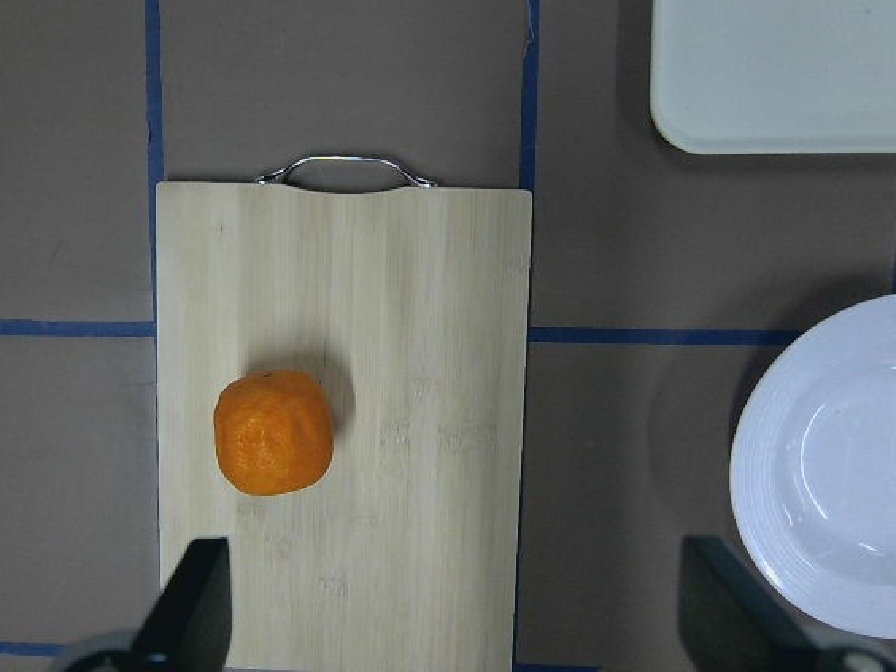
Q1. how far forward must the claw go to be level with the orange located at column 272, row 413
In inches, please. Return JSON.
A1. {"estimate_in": 10.1}

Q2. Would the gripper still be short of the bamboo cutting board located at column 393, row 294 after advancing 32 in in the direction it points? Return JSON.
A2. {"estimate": false}

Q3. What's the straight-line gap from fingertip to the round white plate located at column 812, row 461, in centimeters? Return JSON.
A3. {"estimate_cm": 40.9}

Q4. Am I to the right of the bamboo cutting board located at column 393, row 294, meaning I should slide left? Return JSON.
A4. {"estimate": true}

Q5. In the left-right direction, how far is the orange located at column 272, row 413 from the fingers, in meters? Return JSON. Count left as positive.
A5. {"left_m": 0.083}

